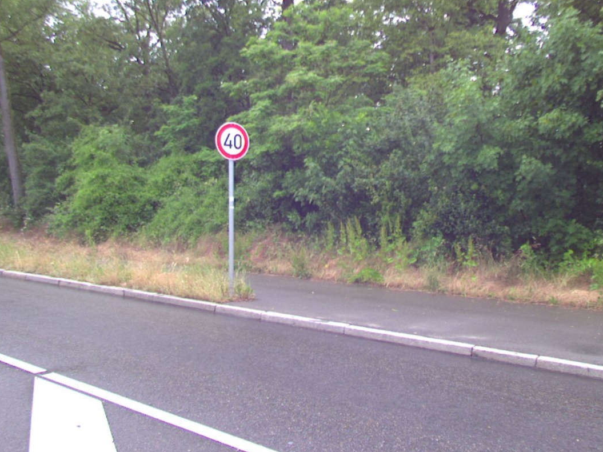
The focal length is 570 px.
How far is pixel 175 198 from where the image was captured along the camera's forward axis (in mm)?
20702

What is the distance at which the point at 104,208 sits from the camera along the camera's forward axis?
20548 millimetres

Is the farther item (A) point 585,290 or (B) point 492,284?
(B) point 492,284

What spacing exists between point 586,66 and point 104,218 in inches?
630

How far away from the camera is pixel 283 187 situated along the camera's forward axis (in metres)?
15.3

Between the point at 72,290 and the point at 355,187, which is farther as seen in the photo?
the point at 355,187

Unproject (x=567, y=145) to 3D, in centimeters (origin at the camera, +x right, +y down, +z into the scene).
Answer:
(541, -160, 1147)

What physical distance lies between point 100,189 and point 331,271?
1102cm

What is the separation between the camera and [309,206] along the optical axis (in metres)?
16.3

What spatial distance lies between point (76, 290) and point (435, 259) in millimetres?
7359

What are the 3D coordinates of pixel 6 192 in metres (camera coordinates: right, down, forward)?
(-15.96, -1.80, 30.87)

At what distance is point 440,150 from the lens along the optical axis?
1184 centimetres

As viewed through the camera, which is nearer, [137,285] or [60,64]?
[137,285]

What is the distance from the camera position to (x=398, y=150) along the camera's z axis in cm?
1378

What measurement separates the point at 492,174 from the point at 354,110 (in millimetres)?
5983

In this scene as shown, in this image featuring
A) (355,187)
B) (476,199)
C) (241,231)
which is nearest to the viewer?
(476,199)

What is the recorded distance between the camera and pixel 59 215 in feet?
76.1

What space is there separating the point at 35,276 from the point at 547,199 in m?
10.8

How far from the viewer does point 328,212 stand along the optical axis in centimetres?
1415

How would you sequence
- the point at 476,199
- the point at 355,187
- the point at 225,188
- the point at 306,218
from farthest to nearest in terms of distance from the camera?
the point at 225,188
the point at 306,218
the point at 355,187
the point at 476,199

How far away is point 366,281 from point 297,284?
1.46 metres

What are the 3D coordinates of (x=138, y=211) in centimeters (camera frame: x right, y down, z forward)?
(-593, -54, 2079)

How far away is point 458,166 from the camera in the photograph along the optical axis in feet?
40.3
